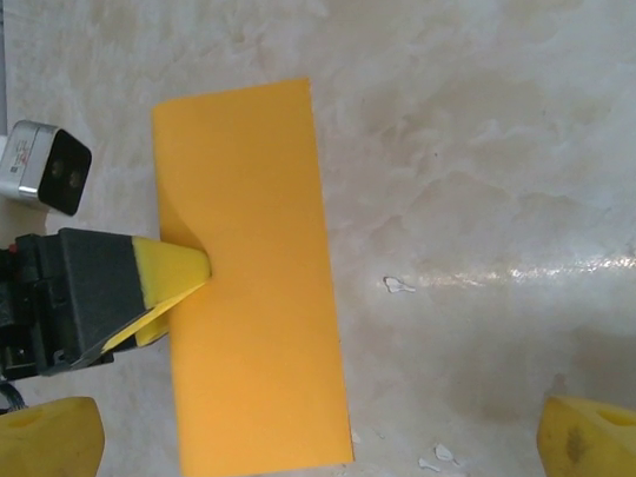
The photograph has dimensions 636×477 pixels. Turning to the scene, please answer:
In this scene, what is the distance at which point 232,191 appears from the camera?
24.4cm

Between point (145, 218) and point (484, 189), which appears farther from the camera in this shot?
point (145, 218)

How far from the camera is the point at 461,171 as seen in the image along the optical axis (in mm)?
186

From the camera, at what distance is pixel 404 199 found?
20.4 centimetres

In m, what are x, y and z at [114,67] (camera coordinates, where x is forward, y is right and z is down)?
(0.418, -0.184, -0.154)

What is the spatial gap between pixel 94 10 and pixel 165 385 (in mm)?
365

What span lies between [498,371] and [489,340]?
12 mm

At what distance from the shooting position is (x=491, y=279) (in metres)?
0.177

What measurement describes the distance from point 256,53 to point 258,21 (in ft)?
0.062

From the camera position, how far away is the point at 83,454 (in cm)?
8.7

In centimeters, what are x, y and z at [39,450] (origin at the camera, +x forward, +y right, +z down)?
(7.4, -4.5, 3.4)

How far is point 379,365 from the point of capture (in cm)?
21.2

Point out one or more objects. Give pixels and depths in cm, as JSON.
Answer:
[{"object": "sheet", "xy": [253, 311], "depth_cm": 23.5}]

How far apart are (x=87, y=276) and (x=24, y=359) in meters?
0.046

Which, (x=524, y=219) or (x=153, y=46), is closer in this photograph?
(x=524, y=219)

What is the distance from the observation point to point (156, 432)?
0.359m

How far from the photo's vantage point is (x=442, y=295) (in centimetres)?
19.1

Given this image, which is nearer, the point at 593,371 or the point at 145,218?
the point at 593,371
